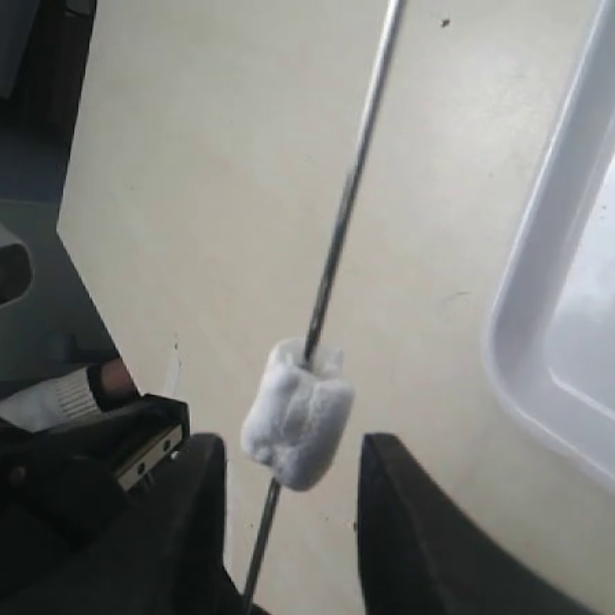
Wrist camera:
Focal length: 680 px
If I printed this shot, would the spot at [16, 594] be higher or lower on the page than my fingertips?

lower

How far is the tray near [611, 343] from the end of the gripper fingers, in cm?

13.2 cm

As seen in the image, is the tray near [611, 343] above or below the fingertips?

above

